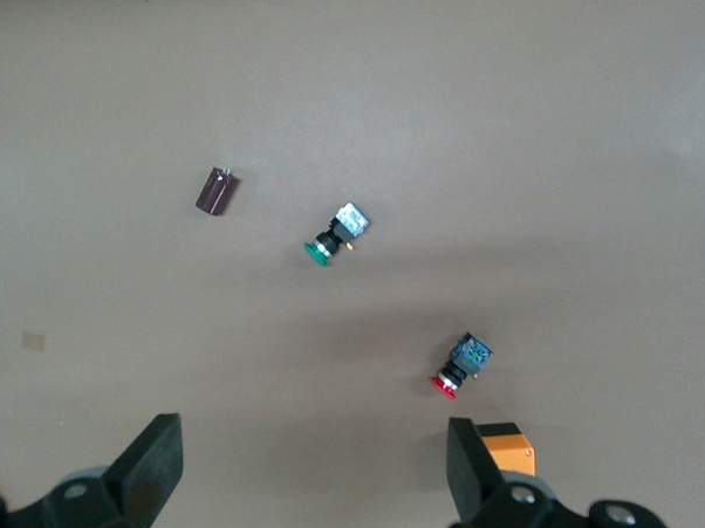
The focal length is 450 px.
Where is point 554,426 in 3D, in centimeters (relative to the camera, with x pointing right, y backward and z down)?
(26.0, -58.2, 20.9)

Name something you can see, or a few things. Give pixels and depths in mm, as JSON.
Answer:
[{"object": "red button", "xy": [460, 369], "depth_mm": 553}]

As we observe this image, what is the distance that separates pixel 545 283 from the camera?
55.6cm

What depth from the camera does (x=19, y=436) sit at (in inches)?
23.72

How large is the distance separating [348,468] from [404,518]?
0.103 m

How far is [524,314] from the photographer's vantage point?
1.843 ft

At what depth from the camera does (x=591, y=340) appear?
0.565 m

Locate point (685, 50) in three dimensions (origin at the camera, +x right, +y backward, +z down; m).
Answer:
(0.379, -0.513, -0.242)

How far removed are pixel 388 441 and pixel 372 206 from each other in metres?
0.305

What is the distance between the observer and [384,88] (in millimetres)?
526

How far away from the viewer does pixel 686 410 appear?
575 millimetres

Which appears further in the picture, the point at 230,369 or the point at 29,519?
the point at 230,369

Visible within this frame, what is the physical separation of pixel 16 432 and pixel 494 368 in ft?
2.097

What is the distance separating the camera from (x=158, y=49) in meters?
0.525

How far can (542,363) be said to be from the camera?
0.571m

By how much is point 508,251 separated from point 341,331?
0.228 metres
